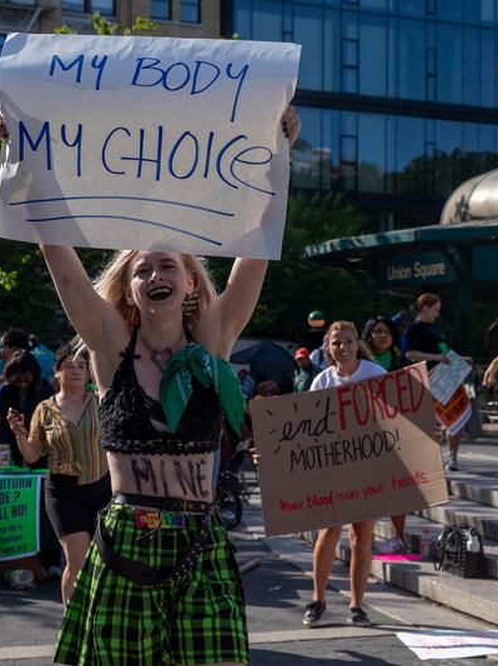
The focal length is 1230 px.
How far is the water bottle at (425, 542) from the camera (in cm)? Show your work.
Edge pixels: (428, 524), (424, 560)
Real size ≈ 26.6 cm
Apparent size = sqrt((428 - 424)^2 + (560 - 524)^2) = 36 px
Depth = focal length * real size / apparent size = 1230 * 26.6 / 36 = 908.8 cm
